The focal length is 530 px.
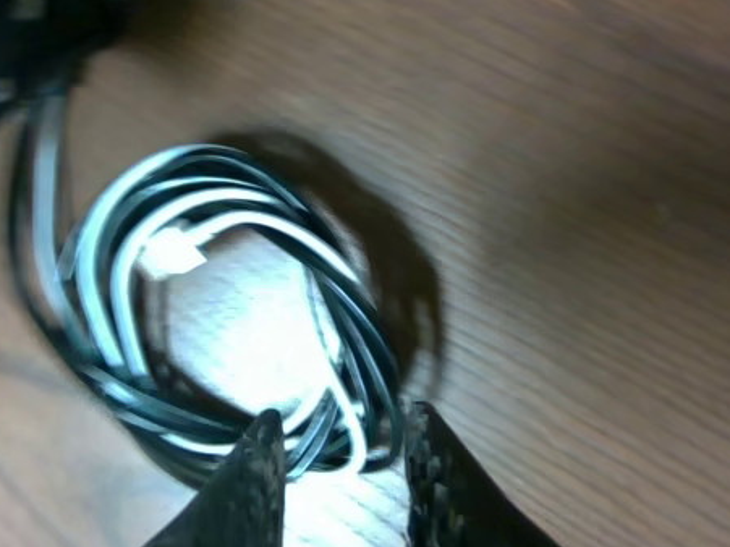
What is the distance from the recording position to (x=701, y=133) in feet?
0.445

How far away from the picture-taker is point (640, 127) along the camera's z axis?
138mm

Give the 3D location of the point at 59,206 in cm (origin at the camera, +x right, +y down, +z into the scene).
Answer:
(-11.2, -2.5, 18.5)

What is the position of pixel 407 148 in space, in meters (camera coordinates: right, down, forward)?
(0.012, -0.036, 0.153)

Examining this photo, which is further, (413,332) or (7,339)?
(7,339)

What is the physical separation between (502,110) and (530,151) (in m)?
0.013

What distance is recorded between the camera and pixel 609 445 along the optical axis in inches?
6.00

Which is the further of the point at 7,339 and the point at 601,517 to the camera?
the point at 7,339

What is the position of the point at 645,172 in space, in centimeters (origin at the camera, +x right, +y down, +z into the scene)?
(7.2, -2.6, 14.0)

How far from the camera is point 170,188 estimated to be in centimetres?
15.6

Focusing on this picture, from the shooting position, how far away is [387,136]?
154 millimetres

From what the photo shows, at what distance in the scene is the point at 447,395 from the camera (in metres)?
0.162

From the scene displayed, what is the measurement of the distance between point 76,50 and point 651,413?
19.6 cm

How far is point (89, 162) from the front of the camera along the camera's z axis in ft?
0.588

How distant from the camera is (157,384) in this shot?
185 millimetres

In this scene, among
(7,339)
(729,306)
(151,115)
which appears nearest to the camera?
(729,306)

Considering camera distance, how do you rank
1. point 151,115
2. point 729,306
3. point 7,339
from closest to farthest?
point 729,306, point 151,115, point 7,339

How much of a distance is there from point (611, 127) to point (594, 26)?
0.026 metres

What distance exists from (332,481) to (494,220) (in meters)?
0.100

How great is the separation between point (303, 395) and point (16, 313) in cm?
12.2

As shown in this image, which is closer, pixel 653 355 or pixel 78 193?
pixel 653 355

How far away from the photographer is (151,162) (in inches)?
6.41

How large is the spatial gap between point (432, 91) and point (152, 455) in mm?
158
